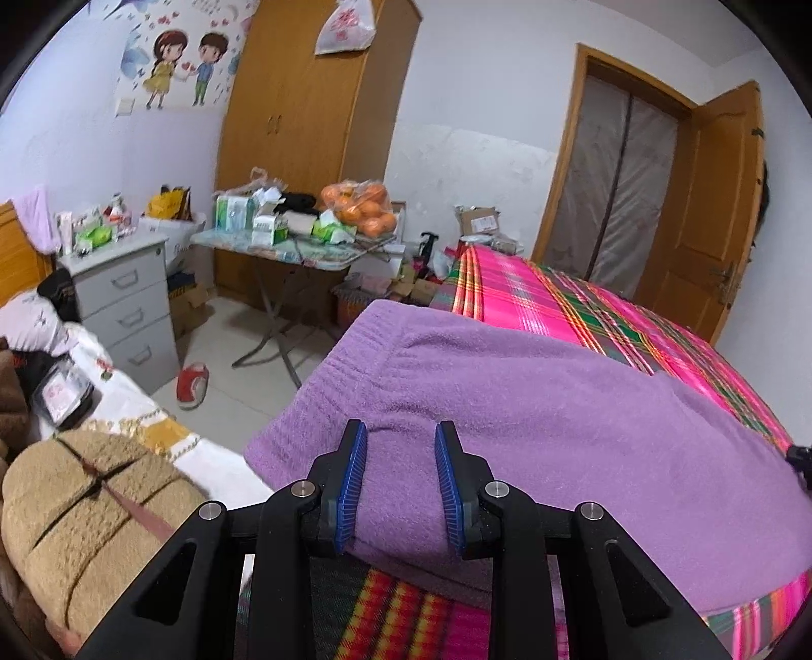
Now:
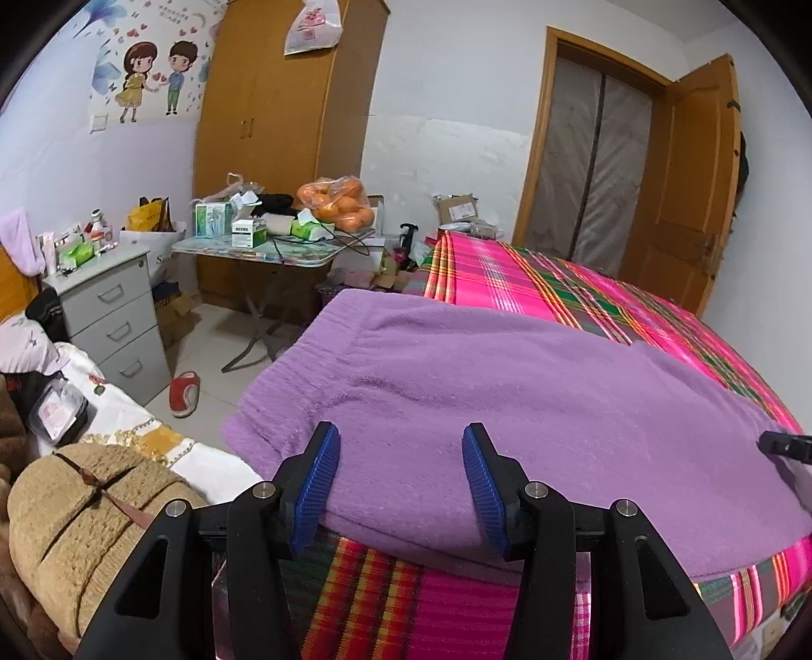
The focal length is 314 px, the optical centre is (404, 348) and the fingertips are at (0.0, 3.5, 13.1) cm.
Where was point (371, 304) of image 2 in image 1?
[404, 320]
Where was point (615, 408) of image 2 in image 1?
[642, 443]
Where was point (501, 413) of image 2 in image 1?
[537, 442]
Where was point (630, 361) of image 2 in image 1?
[655, 391]
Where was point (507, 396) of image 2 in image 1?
[544, 423]
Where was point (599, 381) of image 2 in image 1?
[628, 414]
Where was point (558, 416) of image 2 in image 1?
[593, 446]
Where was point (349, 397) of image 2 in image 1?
[381, 426]
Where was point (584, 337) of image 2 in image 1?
[612, 364]
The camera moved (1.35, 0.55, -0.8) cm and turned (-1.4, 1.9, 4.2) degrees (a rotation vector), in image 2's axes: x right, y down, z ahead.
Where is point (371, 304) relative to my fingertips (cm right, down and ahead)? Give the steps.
In image 1: (404, 320)
Lens distortion: small
Corrected for the turn = (404, 320) rotated by (1.4, -1.9, -4.2) degrees = (391, 313)
Parallax in x = 391 - 371 = 20 px
Pixels from centre = 391 - 404 = -13 px
Depth = (focal length * move right - pixels from centre * move ahead) / parallax = (314 * 1.35 - (-13) * (-0.8)) / 20 = (423.9 - 10.4) / 20 = 413.5 / 20 = 20.7 cm
Right of the camera = (x - centre x) * depth / focal length = (371 - 404) * 20.7 / 314 = -2.2 cm
Down from the camera = (y - centre y) * depth / focal length = (304 - 348) * 20.7 / 314 = -2.9 cm
From the fingertips = (right, down, depth) - fingertips = (-2.2, -2.9, 20.7) - (0.0, 3.5, 13.1) = (-2.2, -6.4, 7.6) cm
Between the fingers? no
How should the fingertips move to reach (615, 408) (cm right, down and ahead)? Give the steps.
In image 1: (642, 443)
Lens distortion: too large to triangulate
Depth: about 16.2 cm
Right of the camera: about 13.3 cm
Down from the camera: about 3.8 cm
From the fingertips = (right, down, depth) - fingertips = (13.3, 3.8, 16.2) - (0.0, 3.5, 13.1) = (13.3, 0.3, 3.1) cm
Between the fingers? no
